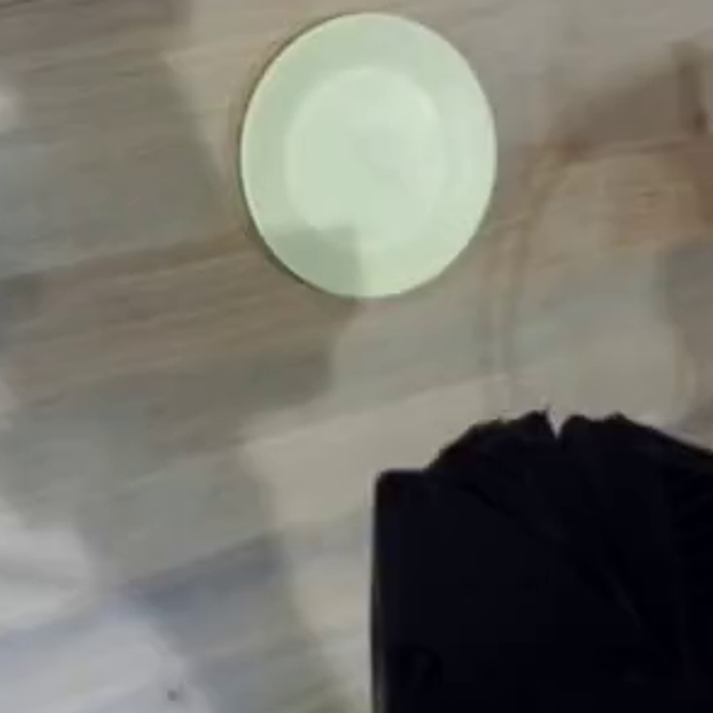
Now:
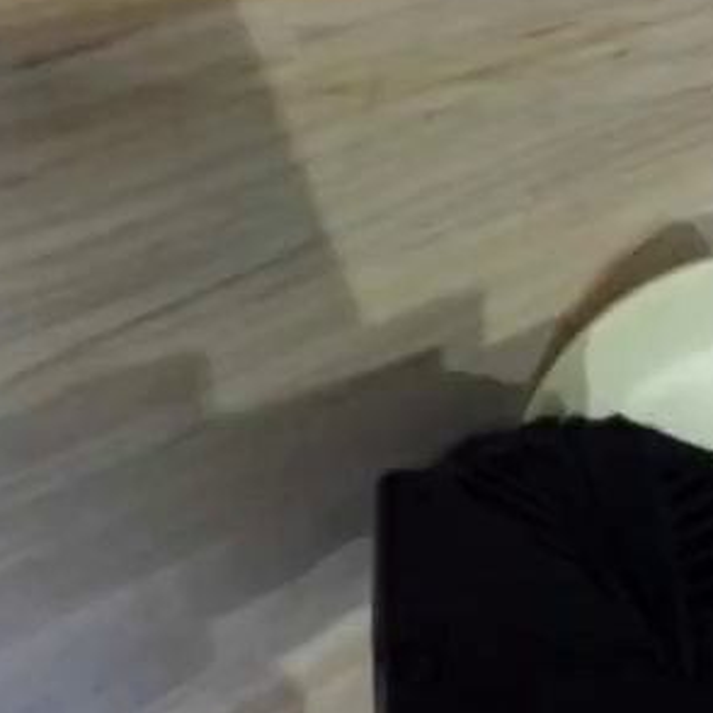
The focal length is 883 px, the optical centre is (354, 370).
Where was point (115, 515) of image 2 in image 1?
[3, 108]
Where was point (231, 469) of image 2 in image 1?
[67, 102]
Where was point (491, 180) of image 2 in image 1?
out of view
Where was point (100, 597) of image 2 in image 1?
out of view
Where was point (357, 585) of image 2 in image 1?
[163, 210]
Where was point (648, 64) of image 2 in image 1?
out of view
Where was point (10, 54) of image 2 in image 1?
out of view
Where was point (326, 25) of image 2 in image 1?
out of view
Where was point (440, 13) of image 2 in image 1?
out of view
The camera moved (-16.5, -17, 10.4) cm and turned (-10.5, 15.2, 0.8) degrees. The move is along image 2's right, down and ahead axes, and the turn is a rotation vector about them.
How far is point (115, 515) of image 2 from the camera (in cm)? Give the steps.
Match in image 1: (3, 108)
Lens distortion: small
With the camera's turn undone = (3, 108) rotated by (10.5, -15.2, -0.8) degrees = (-363, -138)
Disparity in y = -138 - 515 = -653 px
Pixels from centre = -138 - 370 = -508 px
Depth = (focal length * move down - pixels from centre * move ahead) / disparity = (883 * (-17) - (-508) * 10.4) / (-653) = (-15011 - (-5283.2)) / (-653) = -9727.8 / (-653) = 14.9 cm
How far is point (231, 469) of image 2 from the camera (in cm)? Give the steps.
Match in image 1: (67, 102)
Lens distortion: small
With the camera's turn undone = (67, 102) rotated by (10.5, -15.2, -0.8) degrees = (-271, -137)
Disparity in y = -137 - 469 = -606 px
Pixels from centre = -137 - 370 = -507 px
Depth = (focal length * move down - pixels from centre * move ahead) / disparity = (883 * (-17) - (-507) * 10.4) / (-606) = (-15011 - (-5272.8)) / (-606) = -9738.2 / (-606) = 16.1 cm
